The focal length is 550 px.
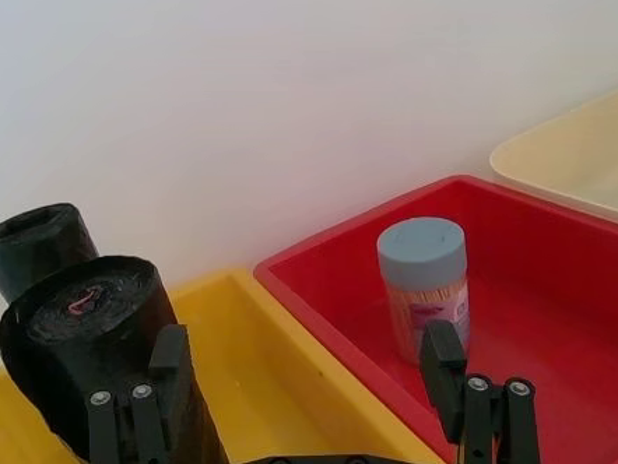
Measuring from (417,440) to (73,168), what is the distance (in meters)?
0.26

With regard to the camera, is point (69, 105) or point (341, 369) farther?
point (69, 105)

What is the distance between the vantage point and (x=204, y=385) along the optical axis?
14.60 inches

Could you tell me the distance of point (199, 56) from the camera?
14.03 inches

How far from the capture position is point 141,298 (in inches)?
6.49

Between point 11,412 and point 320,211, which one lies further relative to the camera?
point 320,211

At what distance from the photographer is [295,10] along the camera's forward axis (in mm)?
376

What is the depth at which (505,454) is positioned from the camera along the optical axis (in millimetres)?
137

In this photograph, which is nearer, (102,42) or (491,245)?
(102,42)

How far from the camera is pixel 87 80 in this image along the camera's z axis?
1.088ft

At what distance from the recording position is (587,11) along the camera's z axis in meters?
0.49

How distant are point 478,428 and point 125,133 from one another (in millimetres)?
287

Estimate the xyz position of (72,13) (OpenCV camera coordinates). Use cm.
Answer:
(-13.6, -12.5, 31.8)

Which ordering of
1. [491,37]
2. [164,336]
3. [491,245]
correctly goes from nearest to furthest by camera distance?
[164,336], [491,245], [491,37]

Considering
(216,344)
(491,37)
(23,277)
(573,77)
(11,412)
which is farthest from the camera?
(573,77)

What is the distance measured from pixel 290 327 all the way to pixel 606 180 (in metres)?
0.36

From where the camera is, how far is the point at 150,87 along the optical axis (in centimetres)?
34.9

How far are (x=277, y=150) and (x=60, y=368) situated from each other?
0.887 feet

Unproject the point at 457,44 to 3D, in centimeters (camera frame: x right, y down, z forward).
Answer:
(11.5, -14.5, 44.0)

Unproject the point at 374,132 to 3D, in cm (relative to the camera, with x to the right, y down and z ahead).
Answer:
(4.9, -7.6, 43.1)

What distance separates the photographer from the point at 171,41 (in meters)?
0.35

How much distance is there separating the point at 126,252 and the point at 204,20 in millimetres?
160

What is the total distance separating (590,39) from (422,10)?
181 millimetres
